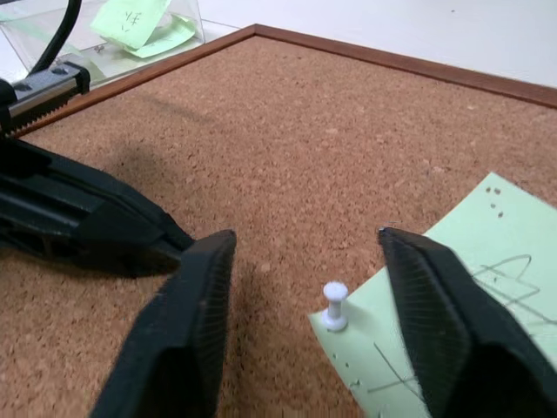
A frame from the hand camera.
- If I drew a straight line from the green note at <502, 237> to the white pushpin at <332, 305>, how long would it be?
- 2.7 inches
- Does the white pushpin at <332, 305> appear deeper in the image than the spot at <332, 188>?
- no
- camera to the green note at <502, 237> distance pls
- 4.5 inches
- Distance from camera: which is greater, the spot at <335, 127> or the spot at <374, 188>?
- the spot at <335, 127>
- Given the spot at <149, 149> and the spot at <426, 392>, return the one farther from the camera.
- the spot at <149, 149>
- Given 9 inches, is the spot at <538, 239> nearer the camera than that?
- yes
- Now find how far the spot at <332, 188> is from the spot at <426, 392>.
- 3.2 inches
